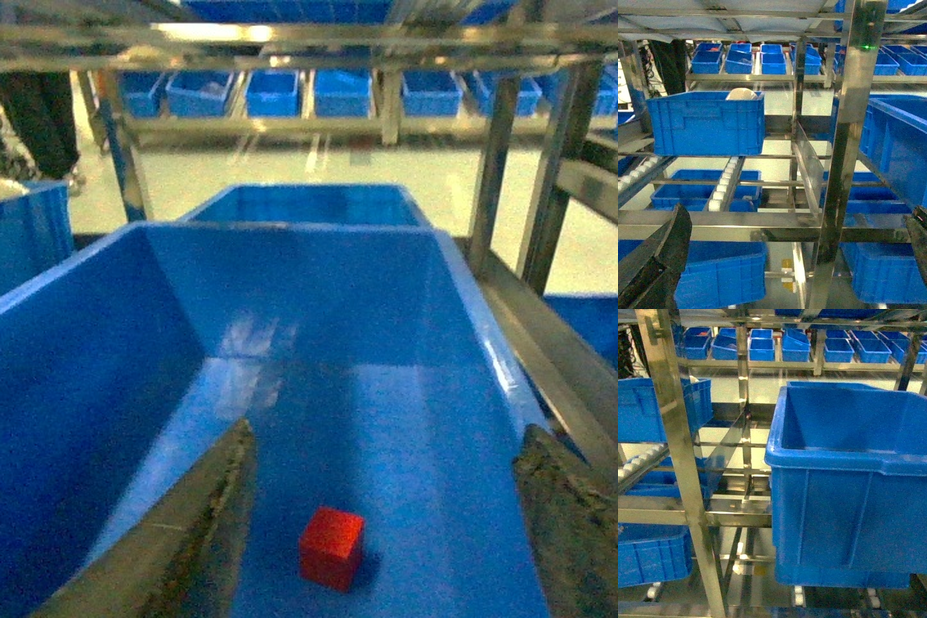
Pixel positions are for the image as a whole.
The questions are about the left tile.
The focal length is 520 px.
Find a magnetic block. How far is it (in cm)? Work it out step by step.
Position in the image: (331, 547)
Edges: (319, 583), (343, 511)
Apparent span = √((343 - 319)² + (583 - 511)²) = 76 px
Real span ≈ 5.0 cm
Distance = focal length · real span / apparent span = 520 · 5.0 / 76 = 34.2 cm
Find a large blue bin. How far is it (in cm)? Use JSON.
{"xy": [303, 322], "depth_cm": 61.0}
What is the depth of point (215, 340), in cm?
62.8
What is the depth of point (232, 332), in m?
0.62
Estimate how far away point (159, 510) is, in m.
0.07
